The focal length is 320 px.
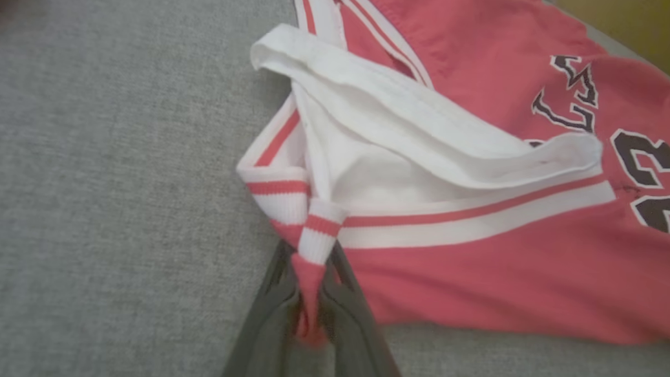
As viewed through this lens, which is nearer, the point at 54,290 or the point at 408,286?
the point at 54,290

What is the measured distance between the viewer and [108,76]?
0.106 meters

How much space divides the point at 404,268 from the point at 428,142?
51mm

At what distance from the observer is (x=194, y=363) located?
3.20 inches

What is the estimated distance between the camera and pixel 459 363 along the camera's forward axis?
4.41 inches

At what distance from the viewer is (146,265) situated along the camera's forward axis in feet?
0.282

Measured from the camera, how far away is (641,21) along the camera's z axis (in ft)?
1.764

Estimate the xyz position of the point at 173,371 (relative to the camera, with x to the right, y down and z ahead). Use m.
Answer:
(-0.044, 0.050, 0.079)

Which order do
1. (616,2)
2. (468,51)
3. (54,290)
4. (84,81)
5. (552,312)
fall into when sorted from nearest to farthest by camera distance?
(54,290)
(84,81)
(552,312)
(468,51)
(616,2)

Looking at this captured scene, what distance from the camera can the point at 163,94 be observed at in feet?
0.363

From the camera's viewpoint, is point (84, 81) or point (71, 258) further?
point (84, 81)

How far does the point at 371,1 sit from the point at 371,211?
123 mm

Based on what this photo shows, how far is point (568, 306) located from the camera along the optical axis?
5.09 inches

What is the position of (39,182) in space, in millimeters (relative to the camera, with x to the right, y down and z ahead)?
(-87, -2, 84)

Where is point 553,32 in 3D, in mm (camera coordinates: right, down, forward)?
(156, -112, 243)

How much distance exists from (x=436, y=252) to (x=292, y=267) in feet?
0.191

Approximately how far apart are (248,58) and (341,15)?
2.33 inches

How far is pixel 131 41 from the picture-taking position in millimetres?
116

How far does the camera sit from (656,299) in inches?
5.54

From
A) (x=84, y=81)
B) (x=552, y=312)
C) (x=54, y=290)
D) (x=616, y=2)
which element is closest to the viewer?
(x=54, y=290)

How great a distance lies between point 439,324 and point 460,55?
0.465ft

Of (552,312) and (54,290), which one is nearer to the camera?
(54,290)

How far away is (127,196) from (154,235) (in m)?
0.015
